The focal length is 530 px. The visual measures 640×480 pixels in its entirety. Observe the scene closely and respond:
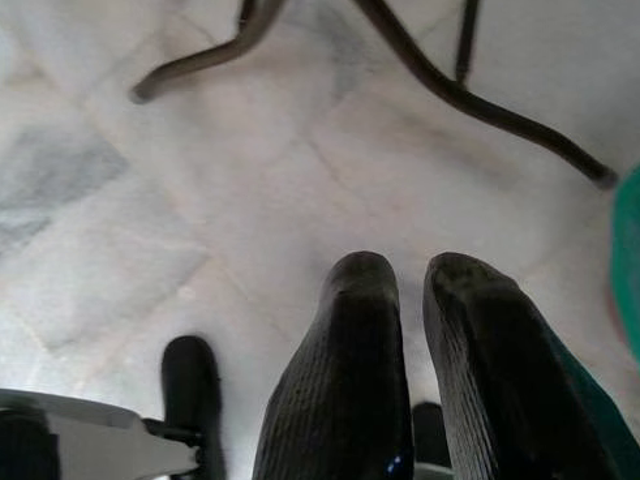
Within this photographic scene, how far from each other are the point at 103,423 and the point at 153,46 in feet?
1.885

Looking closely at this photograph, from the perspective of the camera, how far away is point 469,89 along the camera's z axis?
2.232 feet

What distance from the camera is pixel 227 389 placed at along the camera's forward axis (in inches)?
25.86

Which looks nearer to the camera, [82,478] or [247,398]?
[82,478]

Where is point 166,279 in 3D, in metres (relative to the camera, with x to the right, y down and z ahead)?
(-0.201, 0.052, 0.695)

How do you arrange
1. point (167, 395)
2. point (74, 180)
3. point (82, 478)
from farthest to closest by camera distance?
point (74, 180) → point (167, 395) → point (82, 478)

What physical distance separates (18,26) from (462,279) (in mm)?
974

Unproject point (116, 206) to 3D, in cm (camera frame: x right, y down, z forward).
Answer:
(-27.9, -4.5, 72.6)

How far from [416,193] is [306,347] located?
24.22 inches

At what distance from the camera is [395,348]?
69 mm

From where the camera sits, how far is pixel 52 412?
35.7 cm

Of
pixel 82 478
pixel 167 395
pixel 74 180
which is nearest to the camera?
pixel 82 478

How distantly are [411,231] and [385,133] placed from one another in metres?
0.135

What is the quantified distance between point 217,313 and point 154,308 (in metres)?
0.085

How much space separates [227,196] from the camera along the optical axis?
0.705 m

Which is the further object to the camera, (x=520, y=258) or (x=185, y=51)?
(x=185, y=51)

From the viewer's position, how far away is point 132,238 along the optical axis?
714 mm

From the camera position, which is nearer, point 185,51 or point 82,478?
point 82,478

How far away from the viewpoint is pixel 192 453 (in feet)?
1.864

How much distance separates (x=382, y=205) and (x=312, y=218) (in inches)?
3.63

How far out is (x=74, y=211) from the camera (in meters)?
0.735

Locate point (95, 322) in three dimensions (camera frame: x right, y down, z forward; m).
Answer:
(-0.295, 0.109, 0.699)

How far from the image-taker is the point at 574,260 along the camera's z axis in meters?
0.630
